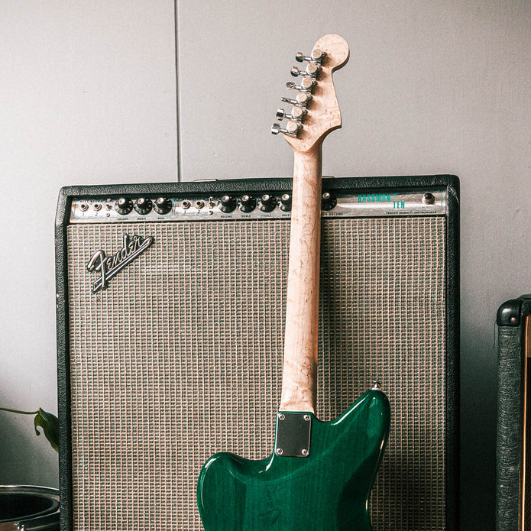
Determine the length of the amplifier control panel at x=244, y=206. 0.60 m
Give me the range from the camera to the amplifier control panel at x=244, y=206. 1.68 m
